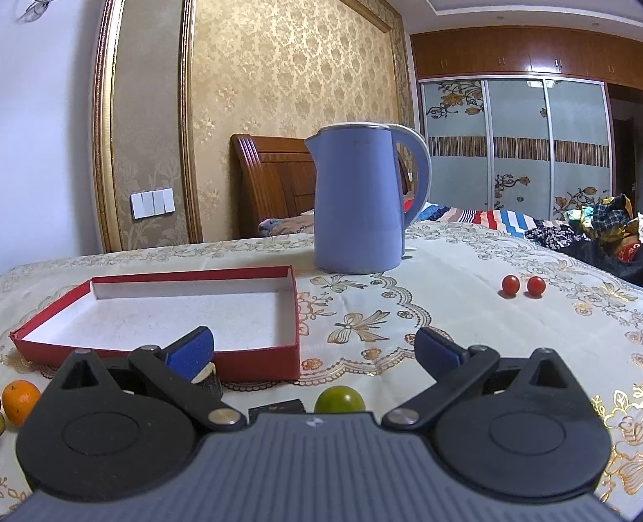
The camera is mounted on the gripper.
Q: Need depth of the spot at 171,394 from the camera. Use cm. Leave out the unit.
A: 6.2
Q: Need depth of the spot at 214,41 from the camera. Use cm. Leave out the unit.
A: 106.9
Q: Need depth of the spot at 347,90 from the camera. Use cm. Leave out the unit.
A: 193.6
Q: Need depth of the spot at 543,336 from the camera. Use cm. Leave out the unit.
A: 24.4
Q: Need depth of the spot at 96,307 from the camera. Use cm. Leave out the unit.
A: 34.4
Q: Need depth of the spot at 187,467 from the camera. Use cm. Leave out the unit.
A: 4.0
